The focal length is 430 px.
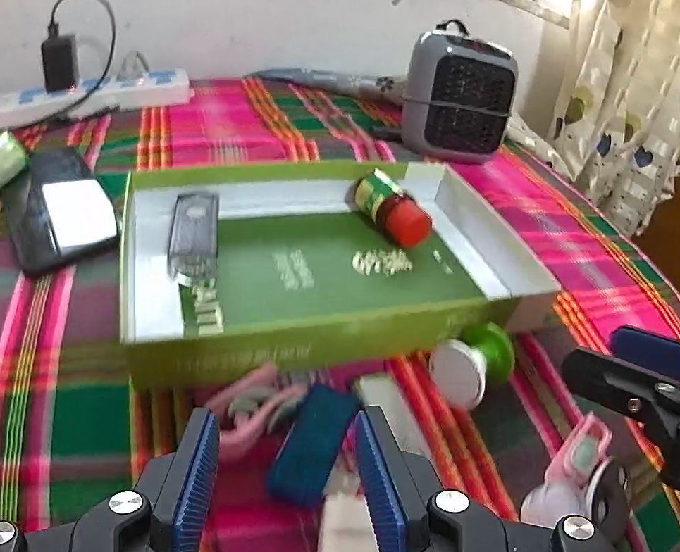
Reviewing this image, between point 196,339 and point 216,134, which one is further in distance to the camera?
point 216,134

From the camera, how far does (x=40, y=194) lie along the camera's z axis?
0.839 ft

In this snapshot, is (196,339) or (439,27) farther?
(439,27)

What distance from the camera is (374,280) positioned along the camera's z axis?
0.850ft

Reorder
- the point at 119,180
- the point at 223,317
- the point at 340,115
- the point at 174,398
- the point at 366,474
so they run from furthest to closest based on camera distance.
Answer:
1. the point at 340,115
2. the point at 119,180
3. the point at 223,317
4. the point at 174,398
5. the point at 366,474

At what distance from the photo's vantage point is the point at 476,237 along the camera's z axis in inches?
12.14

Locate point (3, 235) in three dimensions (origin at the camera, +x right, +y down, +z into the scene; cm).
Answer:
(-22.7, -3.3, 23.0)

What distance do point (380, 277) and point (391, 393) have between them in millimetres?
88

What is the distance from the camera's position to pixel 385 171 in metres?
0.316

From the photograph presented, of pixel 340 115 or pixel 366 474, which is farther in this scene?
pixel 340 115

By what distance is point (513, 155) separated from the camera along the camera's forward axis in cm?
51.2

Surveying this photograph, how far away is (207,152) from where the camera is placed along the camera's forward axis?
0.347 meters

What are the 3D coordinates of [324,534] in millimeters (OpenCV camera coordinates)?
(-3, 87, 129)

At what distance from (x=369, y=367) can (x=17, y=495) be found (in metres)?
0.172

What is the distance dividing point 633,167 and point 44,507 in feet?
3.458

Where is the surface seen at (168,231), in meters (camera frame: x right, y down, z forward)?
(-0.107, -0.029, 0.258)

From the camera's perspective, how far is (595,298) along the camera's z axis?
30.2 centimetres

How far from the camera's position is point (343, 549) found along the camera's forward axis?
12.5cm

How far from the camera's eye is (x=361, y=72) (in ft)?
1.996

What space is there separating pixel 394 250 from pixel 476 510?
0.221m

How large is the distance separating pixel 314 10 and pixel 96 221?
0.460 metres

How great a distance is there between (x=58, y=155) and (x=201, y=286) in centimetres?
20.6

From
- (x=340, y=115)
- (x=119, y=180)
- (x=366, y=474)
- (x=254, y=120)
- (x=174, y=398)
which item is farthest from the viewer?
(x=340, y=115)
